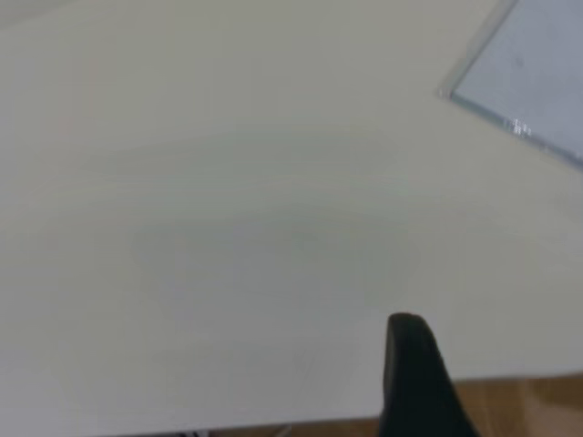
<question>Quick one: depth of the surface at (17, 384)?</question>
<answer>approx. 45.4 cm</answer>
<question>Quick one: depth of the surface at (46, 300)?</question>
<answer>approx. 48.2 cm</answer>
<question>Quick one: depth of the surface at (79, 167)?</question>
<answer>approx. 53.5 cm</answer>
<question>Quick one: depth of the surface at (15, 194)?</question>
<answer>approx. 52.2 cm</answer>
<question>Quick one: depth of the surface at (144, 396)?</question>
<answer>approx. 45.2 cm</answer>
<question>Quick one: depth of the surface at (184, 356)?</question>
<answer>approx. 46.5 cm</answer>
